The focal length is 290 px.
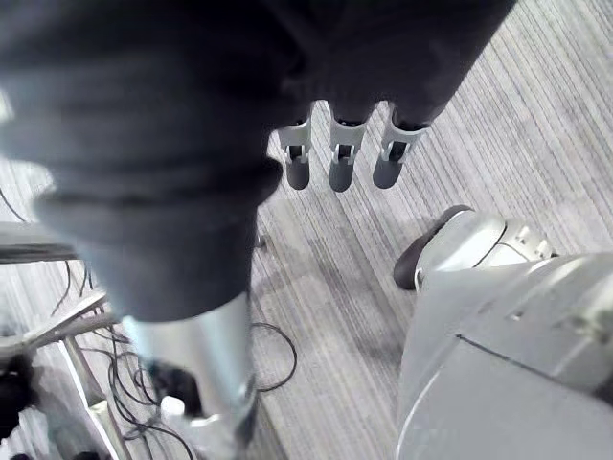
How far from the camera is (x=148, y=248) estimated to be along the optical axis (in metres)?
0.06

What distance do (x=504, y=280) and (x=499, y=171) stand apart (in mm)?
402

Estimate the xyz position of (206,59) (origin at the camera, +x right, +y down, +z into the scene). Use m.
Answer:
(-0.014, -0.028, 0.045)

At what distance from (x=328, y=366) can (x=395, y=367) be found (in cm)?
13.4

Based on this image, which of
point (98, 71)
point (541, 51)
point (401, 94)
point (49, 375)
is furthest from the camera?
point (49, 375)

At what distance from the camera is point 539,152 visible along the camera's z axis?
1.568ft

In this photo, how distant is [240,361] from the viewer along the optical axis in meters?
0.10

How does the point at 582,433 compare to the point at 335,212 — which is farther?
the point at 335,212

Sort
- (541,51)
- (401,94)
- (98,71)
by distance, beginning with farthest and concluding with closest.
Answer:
(541,51) → (401,94) → (98,71)

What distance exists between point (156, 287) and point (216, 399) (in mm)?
56

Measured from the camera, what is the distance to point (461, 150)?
0.51 meters

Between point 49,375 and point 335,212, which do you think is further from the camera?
point 49,375

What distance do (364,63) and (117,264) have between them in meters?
0.07

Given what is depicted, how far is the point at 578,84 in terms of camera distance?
0.45m

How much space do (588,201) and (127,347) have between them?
3.310 feet

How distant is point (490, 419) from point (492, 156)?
51.1cm

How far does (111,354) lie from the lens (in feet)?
2.49

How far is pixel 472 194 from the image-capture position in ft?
1.69

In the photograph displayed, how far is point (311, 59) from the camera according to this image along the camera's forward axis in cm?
6.1

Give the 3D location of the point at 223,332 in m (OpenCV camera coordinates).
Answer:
(-0.022, 0.026, 0.084)

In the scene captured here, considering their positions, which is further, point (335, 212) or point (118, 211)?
point (335, 212)

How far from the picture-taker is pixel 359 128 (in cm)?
16.1

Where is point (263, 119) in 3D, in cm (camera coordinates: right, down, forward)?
(-0.7, -2.3, 5.5)
